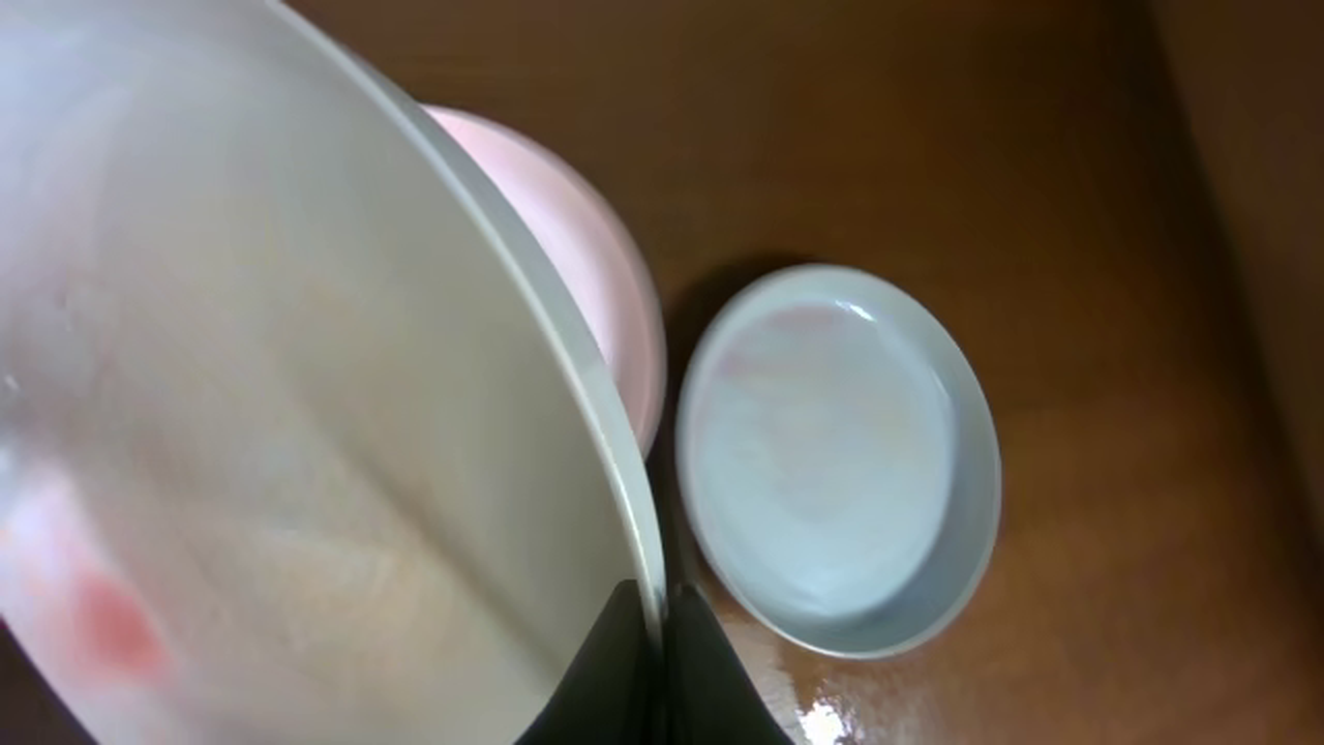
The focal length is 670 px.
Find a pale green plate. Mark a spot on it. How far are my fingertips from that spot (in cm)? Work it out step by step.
Where the fingertips would meet: at (654, 616), depth ≈ 9.5 cm
Pale green plate: at (838, 487), depth ≈ 33.5 cm
Ahead = object depth - fingertip depth = 33.5 - 9.5 = 24.0 cm
Right of the fingertips ≈ 9.1 cm
Down from the fingertips ≈ 2.4 cm
Total distance = √(ahead² + right² + down²) = √(24.0² + 9.1² + 2.4²) = 25.8 cm
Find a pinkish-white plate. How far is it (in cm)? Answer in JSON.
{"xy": [605, 270], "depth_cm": 28.9}
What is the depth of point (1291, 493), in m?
0.47
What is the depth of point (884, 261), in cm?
38.2
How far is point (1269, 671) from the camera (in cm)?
42.2
